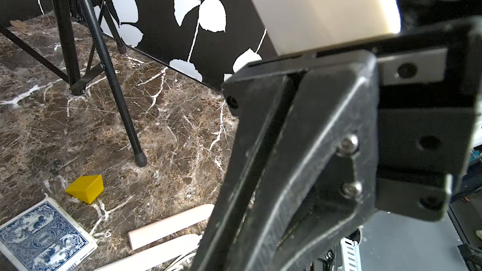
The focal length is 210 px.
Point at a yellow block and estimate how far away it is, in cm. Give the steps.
Pixel: (85, 188)
Opposite edges: (76, 198), (97, 175)
Size in the image = sqrt((97 - 76)^2 + (198 - 175)^2) = 31 px
Physical size ≈ 4.4 cm
Distance = focal length * physical size / size in the image = 210 * 4.4 / 31 = 29.8 cm
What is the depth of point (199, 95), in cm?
56.5
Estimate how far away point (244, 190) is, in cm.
7.2
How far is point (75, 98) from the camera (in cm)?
41.7
